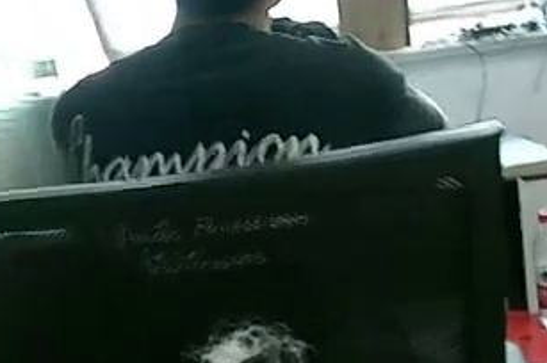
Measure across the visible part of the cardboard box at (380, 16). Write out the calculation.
Real span ≈ 16.4 cm
Edge pixels: (342, 20), (407, 14)
Span in pixels = √((407 − 342)² + (20 − 14)²) = 65 px
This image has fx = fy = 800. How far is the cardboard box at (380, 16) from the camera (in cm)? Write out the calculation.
Distance = focal length × real span / span in pixels = 800 × 16.4 / 65 = 201.8 cm
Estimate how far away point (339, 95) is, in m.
0.857
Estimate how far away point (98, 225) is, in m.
0.636
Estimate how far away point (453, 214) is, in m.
0.639
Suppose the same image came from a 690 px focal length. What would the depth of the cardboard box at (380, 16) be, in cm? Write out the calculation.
Distance = focal length × real span / span in pixels = 690 × 16.4 / 65 = 174.1 cm
